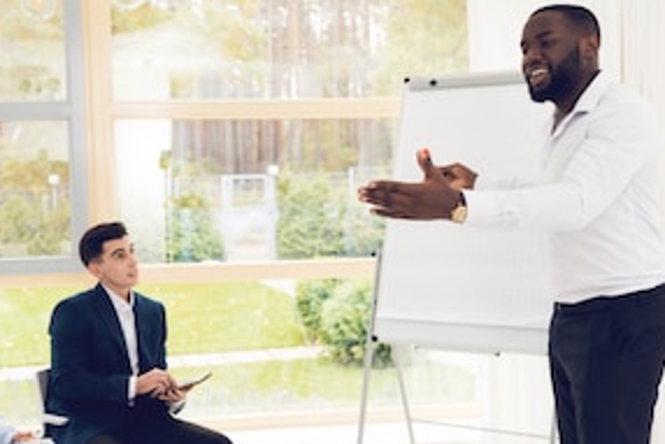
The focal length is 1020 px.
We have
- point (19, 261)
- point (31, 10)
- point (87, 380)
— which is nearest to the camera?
point (31, 10)

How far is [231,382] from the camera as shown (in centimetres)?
470

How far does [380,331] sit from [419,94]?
0.90 m

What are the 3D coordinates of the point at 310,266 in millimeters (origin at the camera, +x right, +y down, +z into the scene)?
(-103, 200, 4575)

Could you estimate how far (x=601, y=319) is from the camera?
8.55 feet

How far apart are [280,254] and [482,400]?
109 centimetres

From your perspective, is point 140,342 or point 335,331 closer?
point 140,342

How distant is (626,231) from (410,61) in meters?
2.36

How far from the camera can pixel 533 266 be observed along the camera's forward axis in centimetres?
358

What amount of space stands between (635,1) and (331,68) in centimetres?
130

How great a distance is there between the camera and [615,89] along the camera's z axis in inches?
105

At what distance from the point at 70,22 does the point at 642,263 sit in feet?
8.62

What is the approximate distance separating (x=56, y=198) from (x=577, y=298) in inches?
94.3

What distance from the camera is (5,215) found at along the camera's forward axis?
4177mm

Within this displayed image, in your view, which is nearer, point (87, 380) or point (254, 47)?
point (87, 380)

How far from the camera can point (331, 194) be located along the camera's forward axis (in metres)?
4.70

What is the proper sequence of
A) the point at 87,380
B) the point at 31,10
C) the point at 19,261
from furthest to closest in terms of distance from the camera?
the point at 19,261 > the point at 87,380 > the point at 31,10

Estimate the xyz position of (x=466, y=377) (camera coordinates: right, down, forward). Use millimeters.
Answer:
(621, 736, 4856)

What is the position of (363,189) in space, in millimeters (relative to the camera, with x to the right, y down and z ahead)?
(75, -80, 2571)

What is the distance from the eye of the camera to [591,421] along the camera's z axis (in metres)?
2.60

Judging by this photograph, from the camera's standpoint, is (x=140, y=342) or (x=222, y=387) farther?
(x=222, y=387)

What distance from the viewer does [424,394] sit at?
483cm

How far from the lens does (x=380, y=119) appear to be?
4736 millimetres
